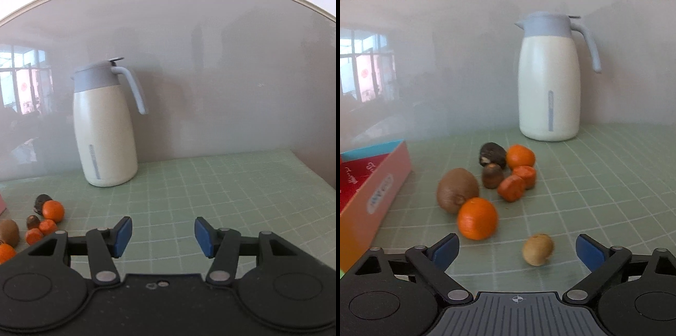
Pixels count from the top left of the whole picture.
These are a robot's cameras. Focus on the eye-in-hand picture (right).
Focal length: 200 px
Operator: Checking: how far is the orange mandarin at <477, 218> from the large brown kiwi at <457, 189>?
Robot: A string stretched from the orange mandarin at <477, 218> to the large brown kiwi at <457, 189> would measure 4.6 centimeters.
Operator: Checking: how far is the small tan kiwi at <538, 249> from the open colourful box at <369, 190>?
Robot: A string stretched from the small tan kiwi at <538, 249> to the open colourful box at <369, 190> would measure 20.1 centimeters.
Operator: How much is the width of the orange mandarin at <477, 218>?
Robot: To grasp the orange mandarin at <477, 218>, the gripper must open about 4.0 centimeters.
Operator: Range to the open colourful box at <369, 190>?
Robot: The estimated depth of the open colourful box at <369, 190> from the camera is 19.5 centimeters.
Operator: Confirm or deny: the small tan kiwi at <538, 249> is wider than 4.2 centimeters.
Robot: No.
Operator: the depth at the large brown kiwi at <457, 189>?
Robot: The z-distance from the camera to the large brown kiwi at <457, 189> is 20.9 centimeters.
